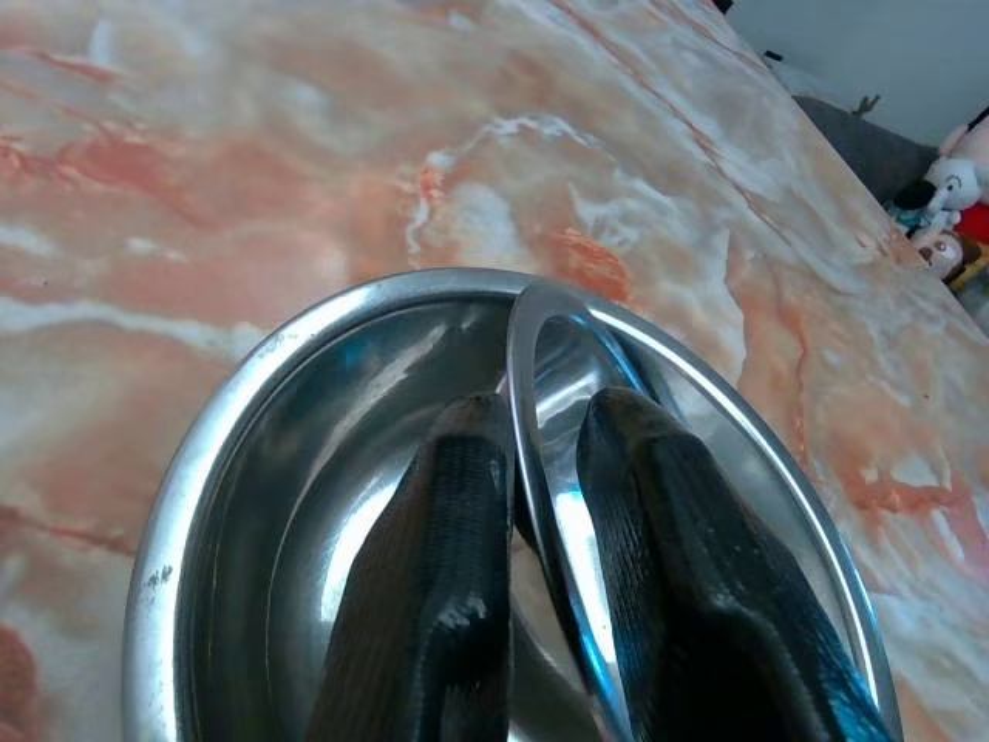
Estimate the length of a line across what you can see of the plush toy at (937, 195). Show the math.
Actual size ≈ 10.2 cm
Endpoints: (922, 178), (958, 220)
Size in the image = √((958 - 922)² + (220 - 178)²) = 55 px
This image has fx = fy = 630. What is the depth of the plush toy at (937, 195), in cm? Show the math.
Depth = focal length · actual size / size in the image = 630 · 10.2 / 55 = 116.8 cm
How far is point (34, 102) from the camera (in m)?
0.202
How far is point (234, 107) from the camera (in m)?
0.240
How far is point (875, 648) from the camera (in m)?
0.165
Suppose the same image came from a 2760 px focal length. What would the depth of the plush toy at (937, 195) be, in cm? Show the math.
Depth = focal length · actual size / size in the image = 2760 · 10.2 / 55 = 511.9 cm
